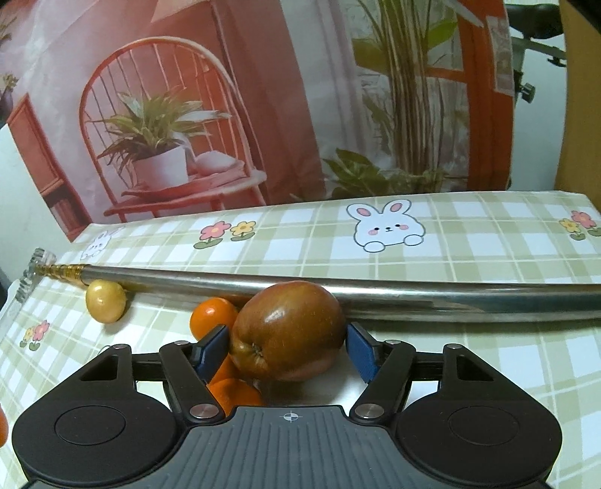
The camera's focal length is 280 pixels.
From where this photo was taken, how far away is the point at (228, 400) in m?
0.13
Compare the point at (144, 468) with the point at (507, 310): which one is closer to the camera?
point at (144, 468)
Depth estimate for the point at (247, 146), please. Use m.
0.50
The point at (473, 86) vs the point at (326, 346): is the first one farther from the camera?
Yep
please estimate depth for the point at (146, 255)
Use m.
0.34
